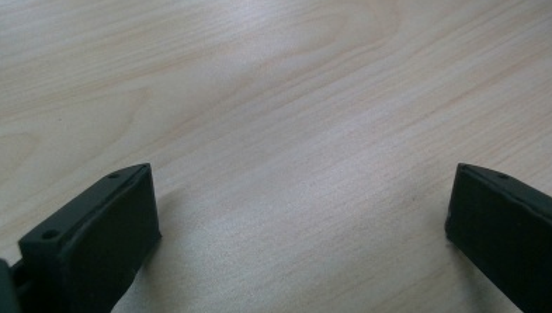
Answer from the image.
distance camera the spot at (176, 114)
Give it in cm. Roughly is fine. The camera sees the spot at (176, 114) at a depth of 12 centimetres.
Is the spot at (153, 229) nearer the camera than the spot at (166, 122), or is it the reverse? In the depth comparison of the spot at (153, 229) and the spot at (166, 122), the closer one is the spot at (153, 229).
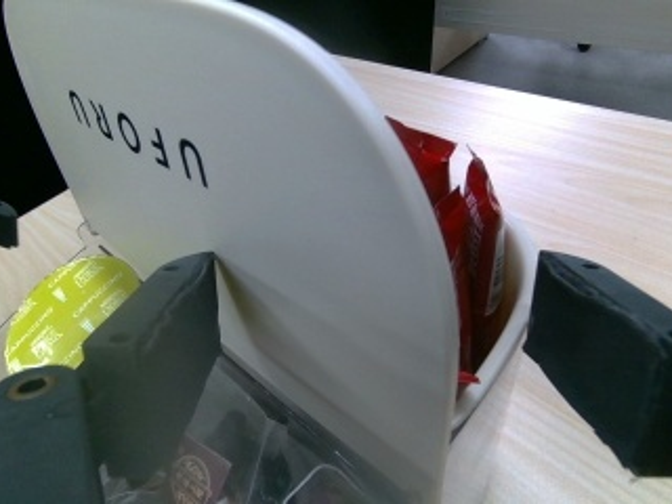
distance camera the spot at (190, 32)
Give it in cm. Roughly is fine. The camera sees the spot at (190, 32) at a depth of 7 centimetres.
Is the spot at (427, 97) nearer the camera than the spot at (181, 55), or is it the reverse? In the depth comparison of the spot at (427, 97) and the spot at (181, 55), the closer one is the spot at (181, 55).
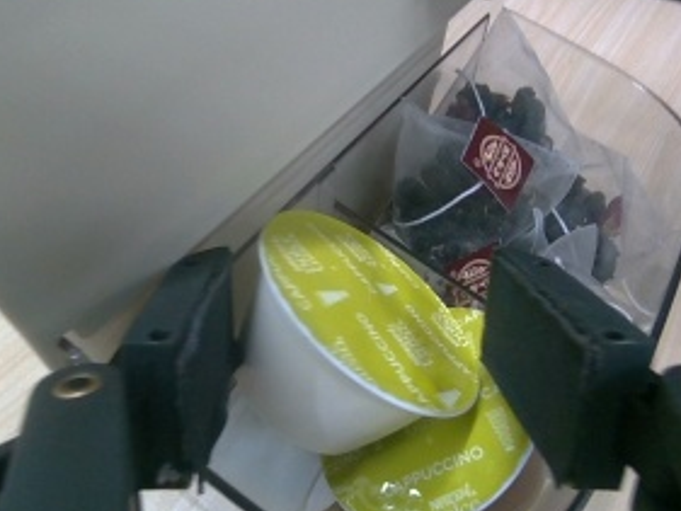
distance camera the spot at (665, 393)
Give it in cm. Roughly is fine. The camera sees the spot at (665, 393) at a depth of 6 centimetres.
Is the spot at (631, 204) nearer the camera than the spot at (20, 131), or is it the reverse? In the depth comparison of the spot at (631, 204) and the spot at (20, 131), the closer one is the spot at (20, 131).
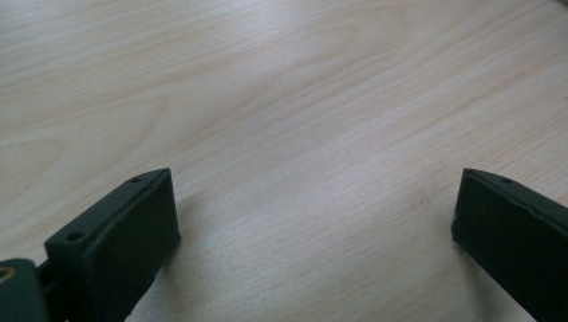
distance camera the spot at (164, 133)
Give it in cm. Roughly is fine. The camera sees the spot at (164, 133) at a depth of 12 centimetres.
